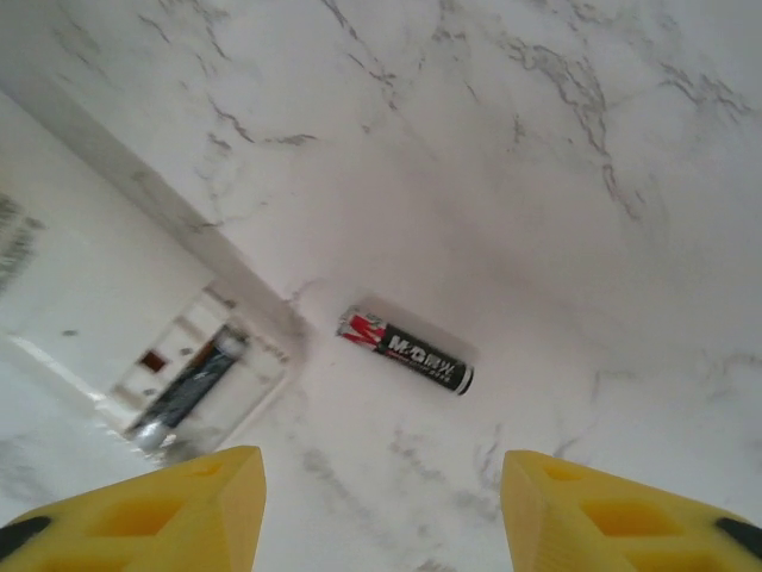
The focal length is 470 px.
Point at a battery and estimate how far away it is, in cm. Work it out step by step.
Pixel: (361, 327)
Endpoints: (342, 318), (470, 381)
Span in the image = √((470 − 342)² + (381 − 318)²) = 143 px
Physical span ≈ 4.5 cm
Distance = focal length × physical span ÷ span in the image = 470 × 4.5 ÷ 143 = 14.8 cm
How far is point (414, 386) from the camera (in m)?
0.149
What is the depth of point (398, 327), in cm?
14.5
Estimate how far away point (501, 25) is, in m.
0.132
